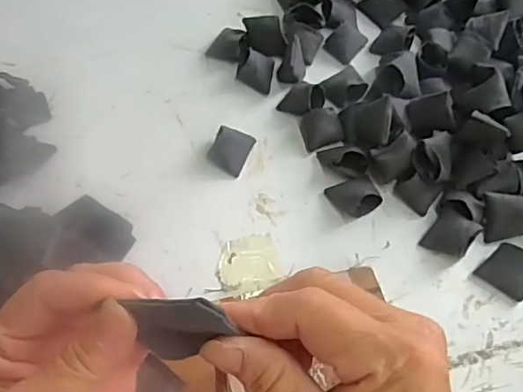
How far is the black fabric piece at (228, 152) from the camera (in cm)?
50.1
